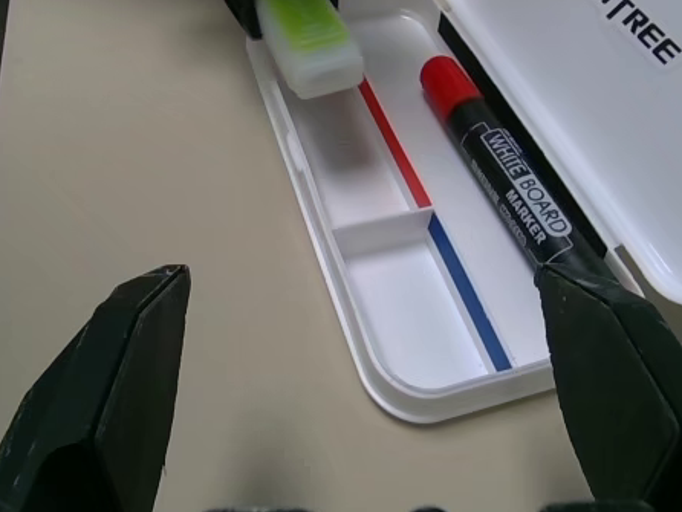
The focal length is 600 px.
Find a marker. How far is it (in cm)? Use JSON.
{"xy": [537, 222], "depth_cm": 19.1}
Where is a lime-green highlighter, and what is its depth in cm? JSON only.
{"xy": [314, 49], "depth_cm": 19.0}
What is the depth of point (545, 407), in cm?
17.1
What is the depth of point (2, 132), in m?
0.229
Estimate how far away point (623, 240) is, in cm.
18.7
